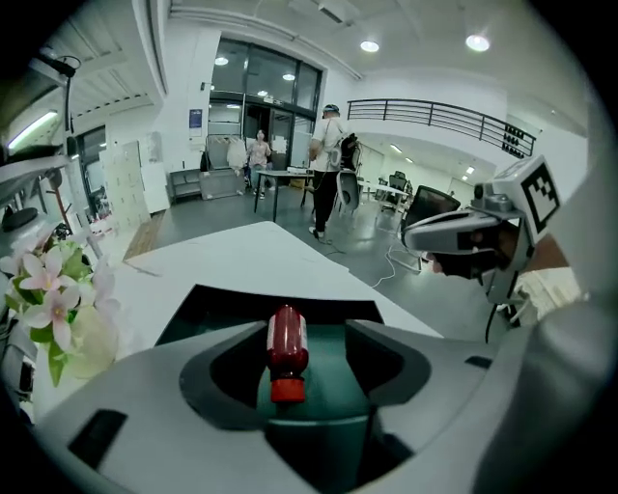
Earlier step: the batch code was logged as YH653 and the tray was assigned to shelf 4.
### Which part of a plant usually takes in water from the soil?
The roots

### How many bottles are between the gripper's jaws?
One

### How much distance separates the camera from the surface at column 423, row 161, in metres? Leave out the unit.
4.10

### For this image, determine the depth of the surface at column 192, row 194. (Unit: metres) Leave out the unit.
2.96

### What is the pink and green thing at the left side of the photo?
It is a bunch of flowers with green leaves.

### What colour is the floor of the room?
Grey

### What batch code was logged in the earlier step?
The batch code logged was YH653.

### the depth at the spot at pixel column 209, row 302, in metres? Leave out the unit.
0.18

